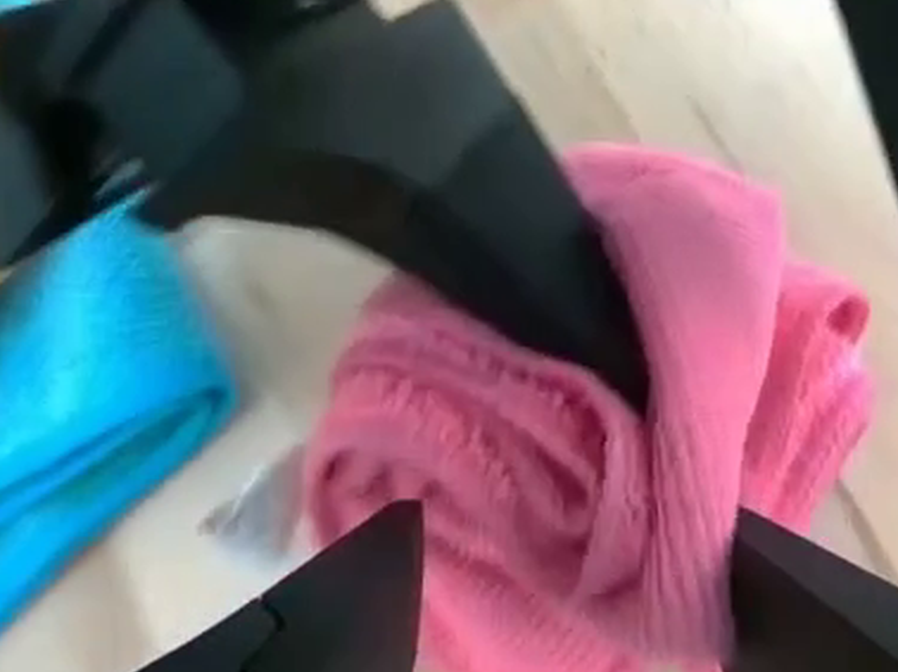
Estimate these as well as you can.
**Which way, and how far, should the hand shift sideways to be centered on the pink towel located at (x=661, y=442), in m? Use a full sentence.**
Laterally, the pink towel located at (x=661, y=442) lies away from the gripper tips by 0.011m right.

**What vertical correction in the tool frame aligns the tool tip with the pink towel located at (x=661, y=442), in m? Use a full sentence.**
The up/down offset of the pink towel located at (x=661, y=442) from the tool axis, in the tool frame, is 0.014m up.

